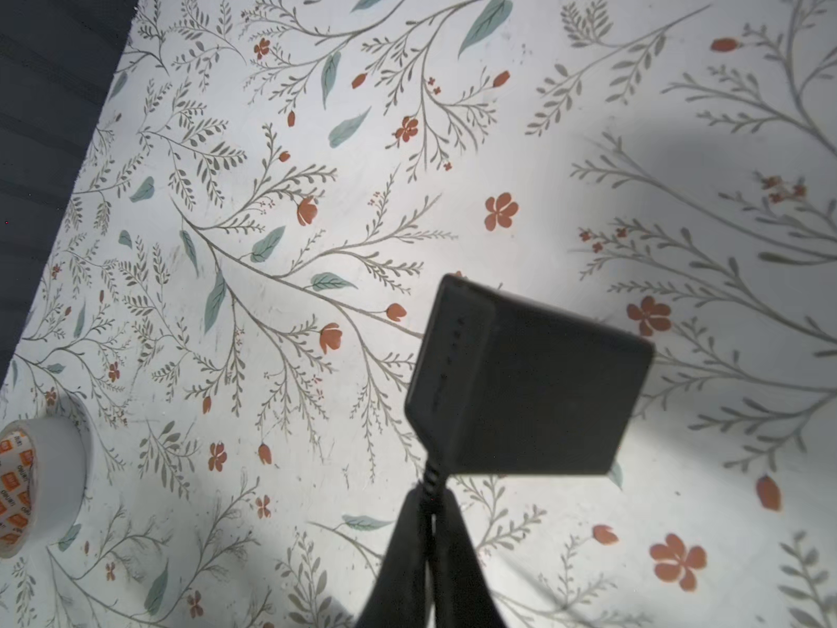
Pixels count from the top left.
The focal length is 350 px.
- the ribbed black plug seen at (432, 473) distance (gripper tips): 21 mm
